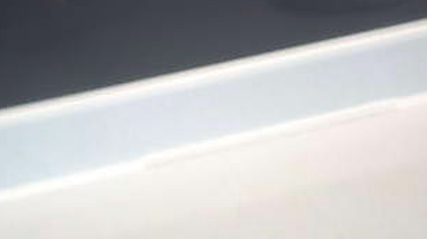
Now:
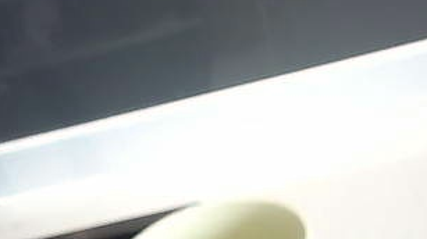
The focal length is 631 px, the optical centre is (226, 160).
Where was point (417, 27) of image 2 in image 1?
[236, 41]
